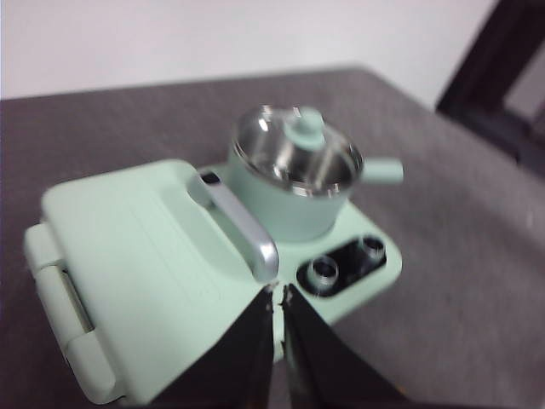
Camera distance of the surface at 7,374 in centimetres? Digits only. 34.1
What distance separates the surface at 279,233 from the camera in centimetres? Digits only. 43.9
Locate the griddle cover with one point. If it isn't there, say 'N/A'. 140,255
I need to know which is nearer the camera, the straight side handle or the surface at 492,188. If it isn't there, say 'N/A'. straight side handle
